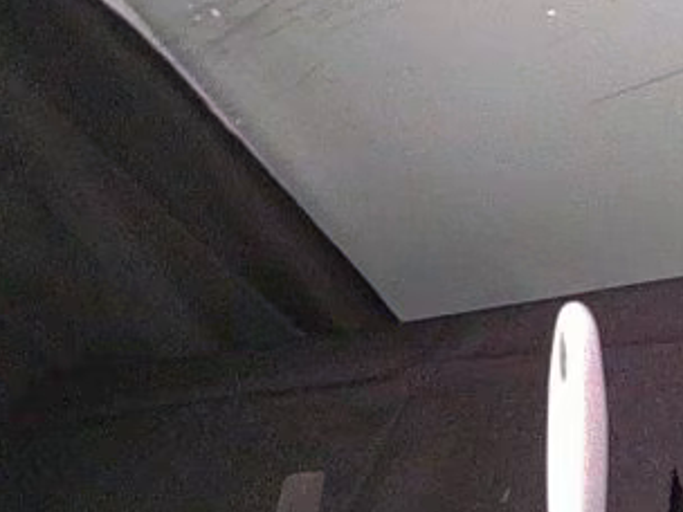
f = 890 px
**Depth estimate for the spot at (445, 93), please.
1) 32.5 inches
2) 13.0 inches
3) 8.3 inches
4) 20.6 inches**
1

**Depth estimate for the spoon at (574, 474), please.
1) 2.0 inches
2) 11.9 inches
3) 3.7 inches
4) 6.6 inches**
4

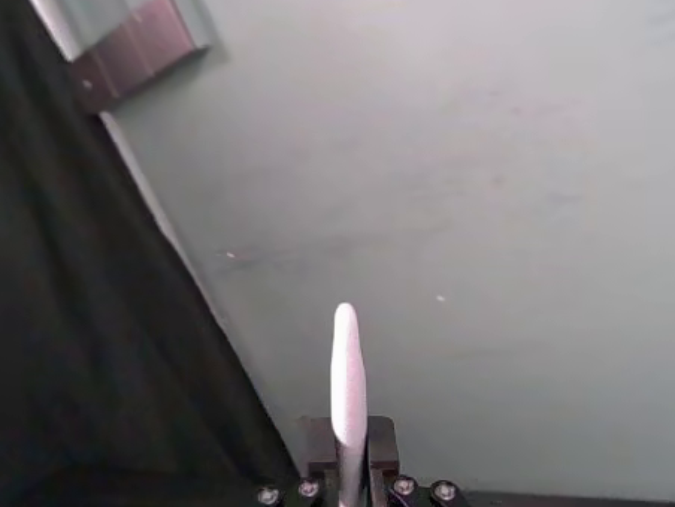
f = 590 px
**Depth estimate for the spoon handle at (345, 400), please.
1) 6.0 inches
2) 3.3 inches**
1

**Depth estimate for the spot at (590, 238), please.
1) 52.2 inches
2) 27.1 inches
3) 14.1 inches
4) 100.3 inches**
2

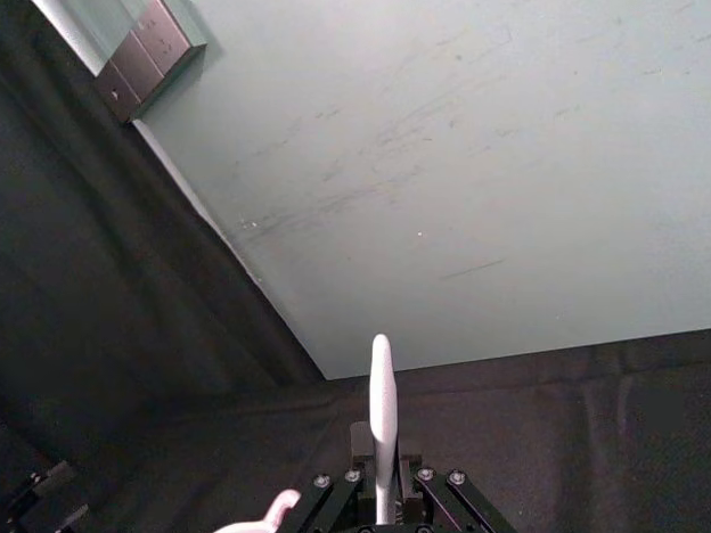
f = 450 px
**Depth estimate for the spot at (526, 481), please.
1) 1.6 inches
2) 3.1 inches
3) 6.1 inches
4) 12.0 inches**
4

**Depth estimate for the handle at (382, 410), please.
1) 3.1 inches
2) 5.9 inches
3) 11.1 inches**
2

